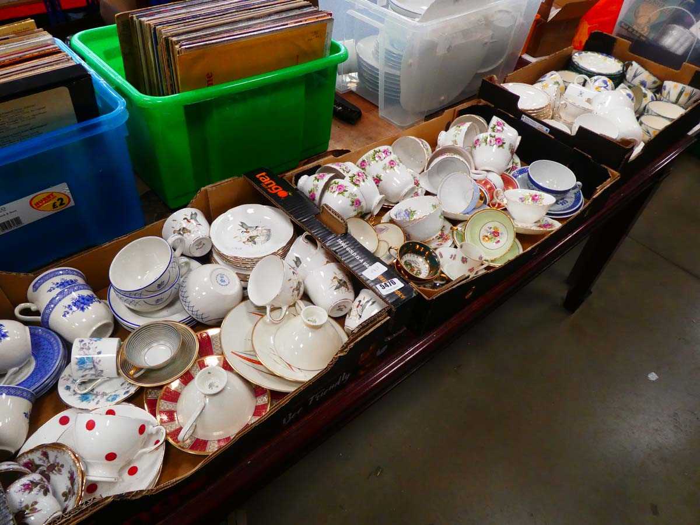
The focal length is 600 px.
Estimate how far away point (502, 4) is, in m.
1.329
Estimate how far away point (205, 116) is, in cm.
99.4
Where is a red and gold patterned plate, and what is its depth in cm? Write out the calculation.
Pixel: (174, 396)
Endpoints: (158, 420), (266, 388)
Size in pixels = √((266 - 158)² + (420 - 388)²) = 113 px
Real size ≈ 14.6 cm
Depth = focal length · real size / size in pixels = 600 · 14.6 / 113 = 77.5 cm
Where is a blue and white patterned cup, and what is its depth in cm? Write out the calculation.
Pixel: (73, 314)
Endpoints: (14, 308), (113, 318)
Size in pixels = √((113 - 14)² + (318 - 308)²) = 100 px
Real size ≈ 13.4 cm
Depth = focal length · real size / size in pixels = 600 · 13.4 / 100 = 80.4 cm
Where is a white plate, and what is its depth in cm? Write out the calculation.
Pixel: (245, 350)
Endpoints: (230, 311), (270, 389)
Size in pixels = √((270 - 230)² + (389 - 311)²) = 88 px
Real size ≈ 12.1 cm
Depth = focal length · real size / size in pixels = 600 · 12.1 / 88 = 82.5 cm
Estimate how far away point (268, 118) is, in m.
1.075
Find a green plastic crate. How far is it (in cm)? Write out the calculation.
Pixel: (220, 119)
Endpoints: (129, 118), (329, 123)
Size in pixels = √((329 - 129)² + (123 - 118)²) = 200 px
Real size ≈ 35.0 cm
Depth = focal length · real size / size in pixels = 600 · 35.0 / 200 = 105.0 cm
